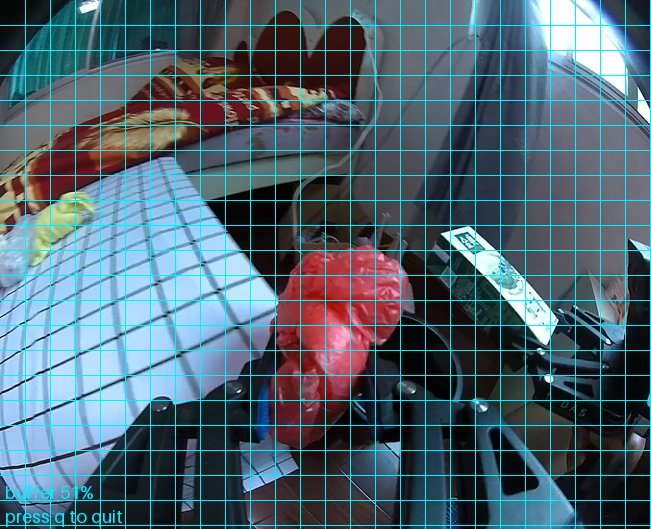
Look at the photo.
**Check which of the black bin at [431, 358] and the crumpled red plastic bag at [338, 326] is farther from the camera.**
Of the black bin at [431, 358] and the crumpled red plastic bag at [338, 326], the one with the larger depth is the black bin.

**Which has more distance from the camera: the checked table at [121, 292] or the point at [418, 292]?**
Of the point at [418, 292] and the checked table at [121, 292], the one with the larger depth is the point at [418, 292].

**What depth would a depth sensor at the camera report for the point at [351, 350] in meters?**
The camera's distance to the point at [351, 350] comes out to 0.092 m.

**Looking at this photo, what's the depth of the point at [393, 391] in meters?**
The point at [393, 391] is at a depth of 0.076 m.

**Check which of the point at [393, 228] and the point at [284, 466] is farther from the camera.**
As for the point at [393, 228] and the point at [284, 466], the farther away is the point at [393, 228].

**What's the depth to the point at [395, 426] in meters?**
The camera's distance to the point at [395, 426] comes out to 0.063 m.

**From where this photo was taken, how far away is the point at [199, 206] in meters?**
The camera is separated from the point at [199, 206] by 0.280 m.

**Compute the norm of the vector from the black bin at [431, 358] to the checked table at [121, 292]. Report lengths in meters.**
The distance separating the black bin at [431, 358] and the checked table at [121, 292] is roughly 0.522 m.

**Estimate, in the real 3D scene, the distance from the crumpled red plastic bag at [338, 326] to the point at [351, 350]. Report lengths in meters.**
In the real scene, the crumpled red plastic bag at [338, 326] and the point at [351, 350] are separated by 0.011 m, point to point.

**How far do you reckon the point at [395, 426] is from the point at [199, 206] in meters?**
The direct distance between the point at [395, 426] and the point at [199, 206] works out to 0.309 m.

